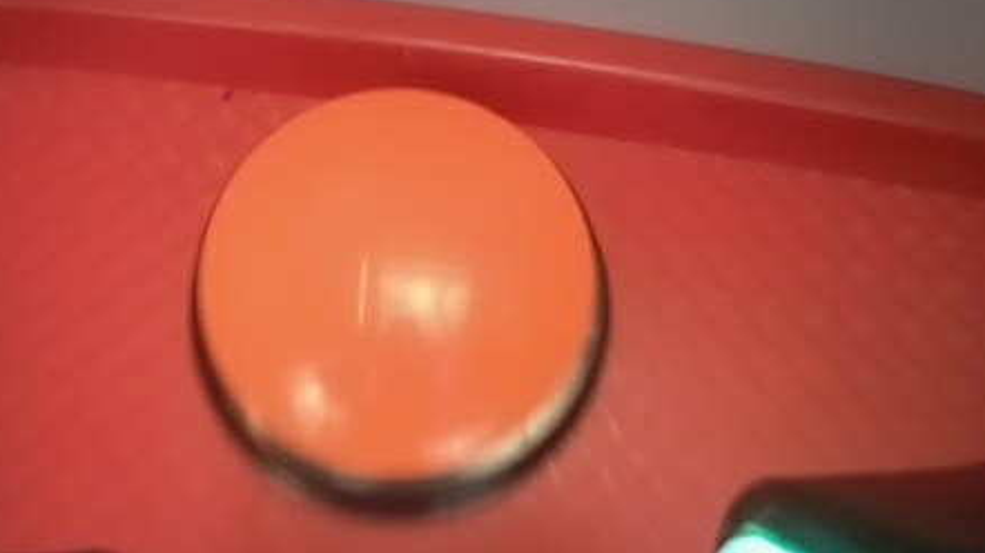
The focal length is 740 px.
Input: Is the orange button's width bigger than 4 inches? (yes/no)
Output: No
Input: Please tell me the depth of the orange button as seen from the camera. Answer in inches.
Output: 5.0
